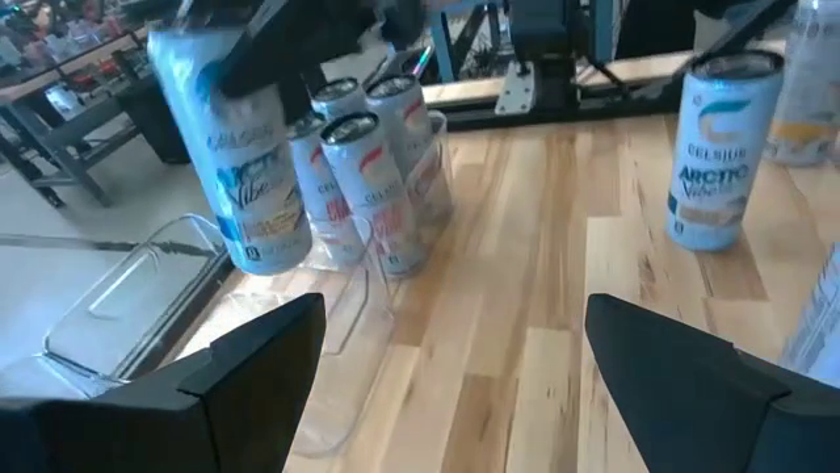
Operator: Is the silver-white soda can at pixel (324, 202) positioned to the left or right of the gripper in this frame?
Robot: Left
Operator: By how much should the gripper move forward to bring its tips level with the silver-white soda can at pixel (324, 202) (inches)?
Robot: 11.8 in
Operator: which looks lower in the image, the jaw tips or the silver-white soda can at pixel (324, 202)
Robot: The jaw tips
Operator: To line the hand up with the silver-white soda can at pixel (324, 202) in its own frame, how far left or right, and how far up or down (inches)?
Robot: Left: 4.2 in, down: 2.0 in
